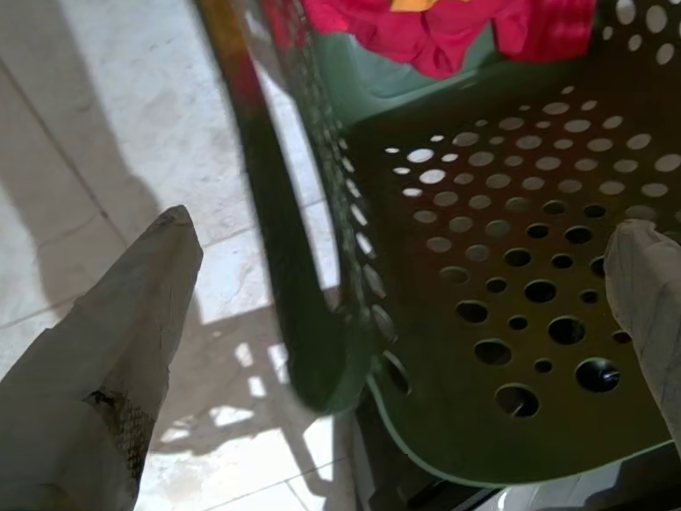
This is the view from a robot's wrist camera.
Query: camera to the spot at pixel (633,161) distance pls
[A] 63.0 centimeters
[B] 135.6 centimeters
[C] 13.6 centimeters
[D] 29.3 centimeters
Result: D
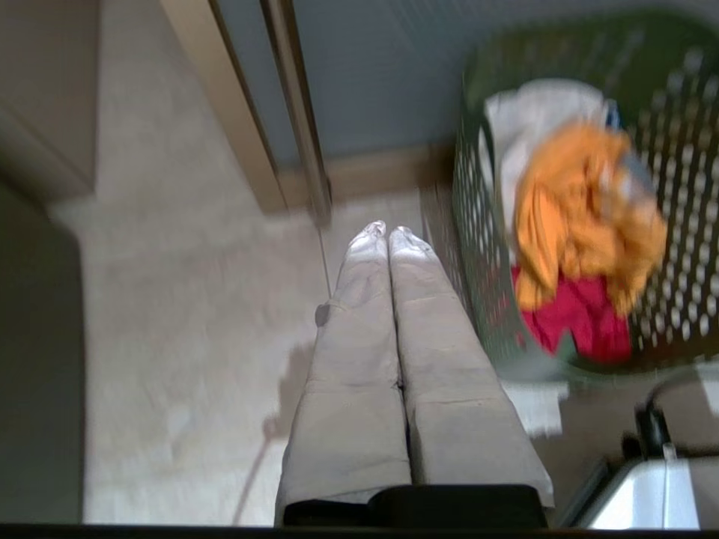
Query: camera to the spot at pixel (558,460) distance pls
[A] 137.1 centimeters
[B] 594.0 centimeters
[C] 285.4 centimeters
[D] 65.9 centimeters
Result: D
